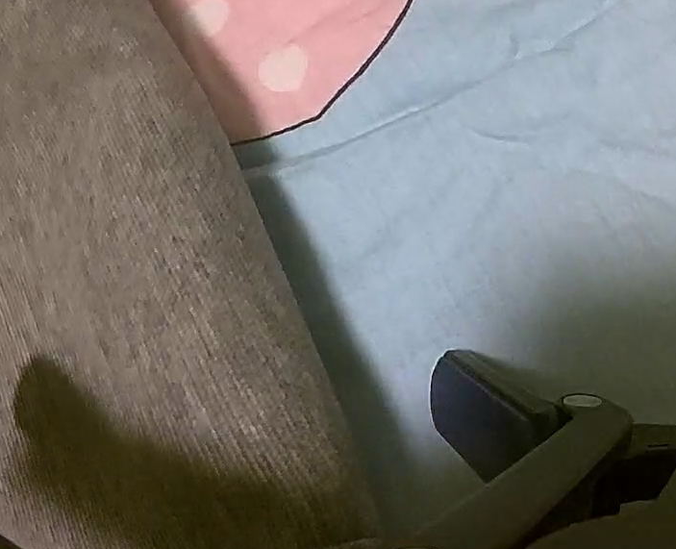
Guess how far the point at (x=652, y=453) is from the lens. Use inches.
Looks like 3.4 inches.
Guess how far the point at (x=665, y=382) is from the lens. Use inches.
Looks like 5.1 inches.
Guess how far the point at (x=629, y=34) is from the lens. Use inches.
Looks like 6.4 inches.
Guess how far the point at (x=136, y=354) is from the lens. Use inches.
Looks like 6.0 inches.
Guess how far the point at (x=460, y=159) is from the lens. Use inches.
Looks like 6.5 inches.
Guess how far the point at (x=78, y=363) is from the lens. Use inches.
Looks like 6.2 inches.
